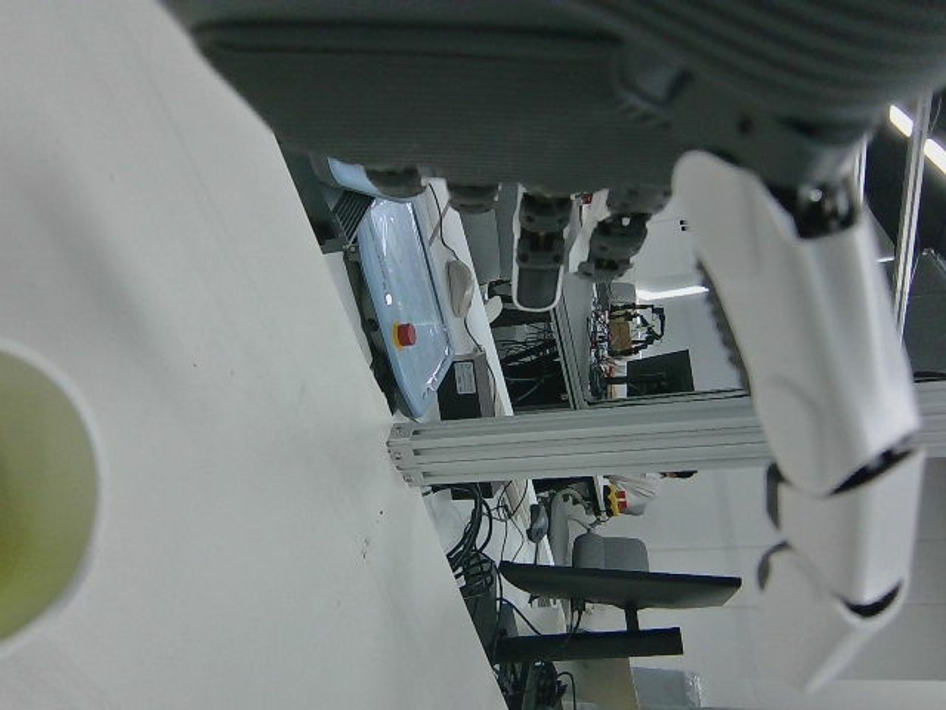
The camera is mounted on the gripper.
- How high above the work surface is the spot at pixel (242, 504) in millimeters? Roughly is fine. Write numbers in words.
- Zero millimetres.
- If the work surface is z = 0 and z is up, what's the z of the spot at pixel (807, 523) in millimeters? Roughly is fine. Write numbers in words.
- Three hundred two millimetres.
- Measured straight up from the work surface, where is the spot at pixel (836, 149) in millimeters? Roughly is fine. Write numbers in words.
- Three hundred four millimetres.
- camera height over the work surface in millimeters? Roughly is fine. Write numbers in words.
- Two hundred eighty-five millimetres.
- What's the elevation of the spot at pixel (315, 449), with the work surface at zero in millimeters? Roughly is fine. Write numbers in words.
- Zero millimetres.
